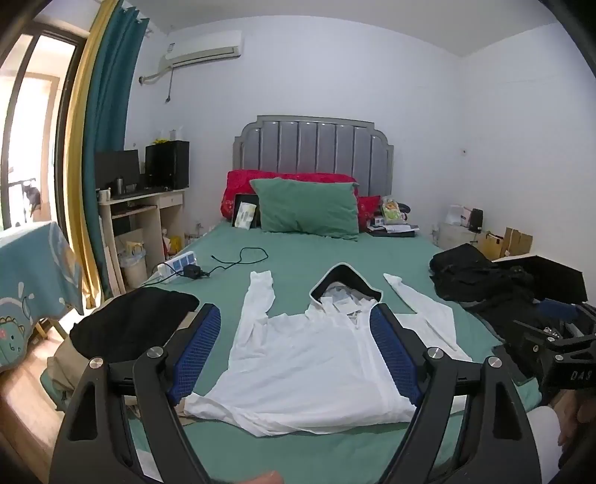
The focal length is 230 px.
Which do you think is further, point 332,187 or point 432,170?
point 432,170

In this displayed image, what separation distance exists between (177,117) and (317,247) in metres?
1.95

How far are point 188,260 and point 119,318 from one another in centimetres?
46.8

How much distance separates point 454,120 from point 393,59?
0.95 metres

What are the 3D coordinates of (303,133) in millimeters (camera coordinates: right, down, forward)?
(78, -990, 1893)

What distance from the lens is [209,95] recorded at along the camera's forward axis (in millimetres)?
1806

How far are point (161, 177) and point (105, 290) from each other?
1.09 meters

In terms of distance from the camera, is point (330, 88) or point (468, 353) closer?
point (468, 353)

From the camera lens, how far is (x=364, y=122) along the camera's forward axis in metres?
1.84

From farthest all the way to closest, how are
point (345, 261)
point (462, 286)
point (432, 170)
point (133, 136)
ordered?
point (432, 170)
point (133, 136)
point (345, 261)
point (462, 286)

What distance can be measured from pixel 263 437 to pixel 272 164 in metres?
2.00

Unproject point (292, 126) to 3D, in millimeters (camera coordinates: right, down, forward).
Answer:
(-22, -1055, 1873)

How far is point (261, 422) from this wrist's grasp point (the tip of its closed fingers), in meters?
0.30

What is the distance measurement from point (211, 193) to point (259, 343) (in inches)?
74.16

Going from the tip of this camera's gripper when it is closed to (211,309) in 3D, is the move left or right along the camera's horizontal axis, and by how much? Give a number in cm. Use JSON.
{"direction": "left", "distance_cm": 4.0}

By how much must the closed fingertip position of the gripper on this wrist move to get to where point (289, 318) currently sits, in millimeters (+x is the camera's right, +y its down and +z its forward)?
(-14, 166, 469)

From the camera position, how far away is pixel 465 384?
5.3cm

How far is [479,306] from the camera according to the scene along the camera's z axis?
1.851 ft

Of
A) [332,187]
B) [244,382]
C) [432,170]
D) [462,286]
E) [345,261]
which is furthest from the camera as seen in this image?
[432,170]

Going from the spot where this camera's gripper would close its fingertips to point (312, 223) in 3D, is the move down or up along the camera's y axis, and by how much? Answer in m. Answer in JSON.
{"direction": "up", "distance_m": 0.163}

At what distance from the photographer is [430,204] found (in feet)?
6.99

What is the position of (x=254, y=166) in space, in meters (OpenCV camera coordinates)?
(-0.363, -0.704, 1.987)

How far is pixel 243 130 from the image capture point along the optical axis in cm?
188.7

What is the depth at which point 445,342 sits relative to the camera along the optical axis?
47.2 cm

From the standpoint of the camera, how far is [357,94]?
1.81 metres

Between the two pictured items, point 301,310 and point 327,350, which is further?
point 301,310

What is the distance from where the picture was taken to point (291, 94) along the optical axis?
1822 millimetres
